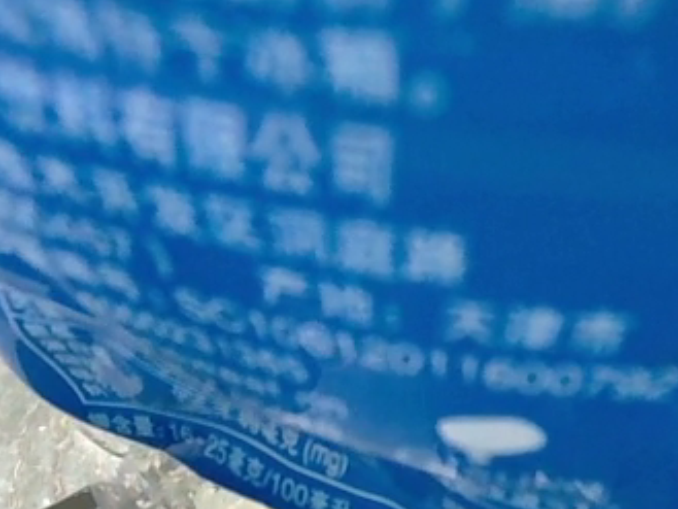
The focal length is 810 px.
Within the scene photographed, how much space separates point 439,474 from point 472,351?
14 mm

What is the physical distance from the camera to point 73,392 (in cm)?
7.3

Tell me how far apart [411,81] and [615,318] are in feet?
0.062

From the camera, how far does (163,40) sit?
4.4 cm

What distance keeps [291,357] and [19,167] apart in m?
0.022

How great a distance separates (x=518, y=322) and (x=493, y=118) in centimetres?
1.3

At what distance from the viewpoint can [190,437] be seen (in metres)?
0.071

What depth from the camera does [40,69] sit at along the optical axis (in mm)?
48

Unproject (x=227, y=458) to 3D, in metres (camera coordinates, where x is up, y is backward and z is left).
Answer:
(-0.018, -0.071, 0.010)

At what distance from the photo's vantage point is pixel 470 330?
5.0 centimetres

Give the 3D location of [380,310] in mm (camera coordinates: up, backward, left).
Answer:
(-4, -51, -3)

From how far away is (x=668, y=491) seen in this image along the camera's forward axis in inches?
2.20

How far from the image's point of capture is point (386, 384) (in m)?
0.056

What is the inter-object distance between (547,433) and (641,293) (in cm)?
1.3

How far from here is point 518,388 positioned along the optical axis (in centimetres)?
5.2

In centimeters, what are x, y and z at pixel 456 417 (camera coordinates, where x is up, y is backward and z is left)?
(-1.1, -5.6, -0.8)

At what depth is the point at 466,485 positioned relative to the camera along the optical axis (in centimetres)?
6.1
